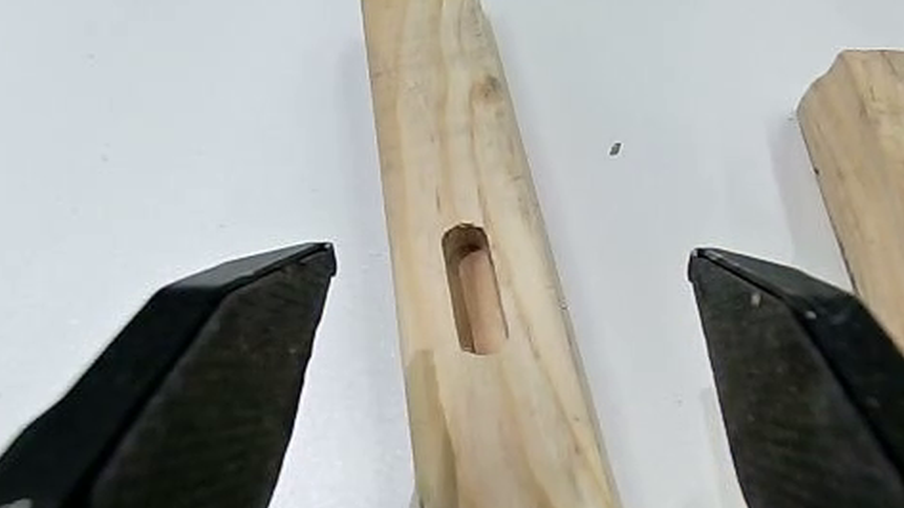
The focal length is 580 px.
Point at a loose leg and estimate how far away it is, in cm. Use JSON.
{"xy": [486, 472], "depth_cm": 11.4}
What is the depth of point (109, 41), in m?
0.195
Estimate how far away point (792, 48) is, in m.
0.202
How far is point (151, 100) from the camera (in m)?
0.183
